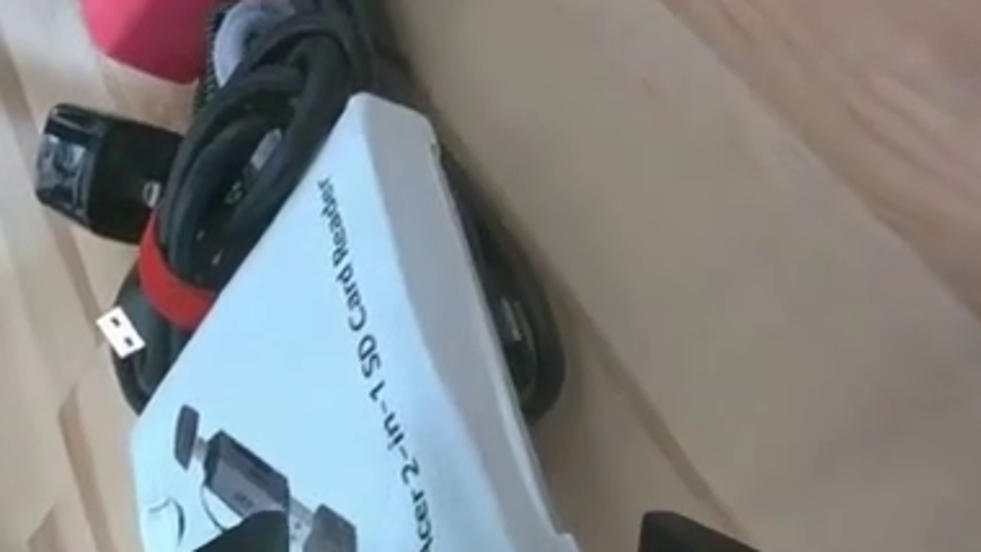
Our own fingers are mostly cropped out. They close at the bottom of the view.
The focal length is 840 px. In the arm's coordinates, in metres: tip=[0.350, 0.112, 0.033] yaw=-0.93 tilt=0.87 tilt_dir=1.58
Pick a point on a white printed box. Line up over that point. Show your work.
White printed box: pixel (331, 444)
Going straight down, the gripper lands at: (470, 541)
Gap right in the picture ≈ -0.026 m
Gap up in the picture ≈ 0.014 m
Picture right, in the arm's axes = (cos(yaw), sin(yaw)) = (cos(-0.93), sin(-0.93)) = (0.598, -0.802)
Picture up, in the arm's axes = (-sin(yaw), cos(yaw)) = (0.802, 0.598)
Move = gap right × picture right + gap up × picture up = -0.026 × (0.598, -0.802) + 0.014 × (0.802, 0.598) = (-0.004, 0.029) m
New position = tip + move = (0.350, 0.112) + (-0.004, 0.029) = (0.346, 0.141) m
Distance to move = √((-0.004)² + 0.029²) = 0.029 m
Lined up before moving (within 0.02 m)? 0.029 ≥ 0.02, so no
